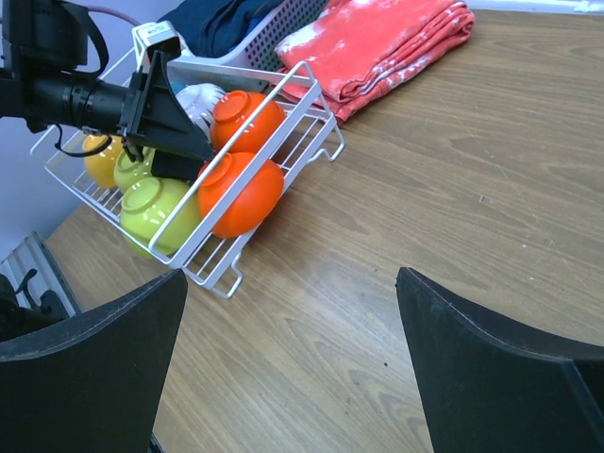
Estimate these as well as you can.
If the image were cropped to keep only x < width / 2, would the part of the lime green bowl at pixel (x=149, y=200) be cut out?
No

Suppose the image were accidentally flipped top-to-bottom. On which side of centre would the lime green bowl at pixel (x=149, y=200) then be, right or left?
Left

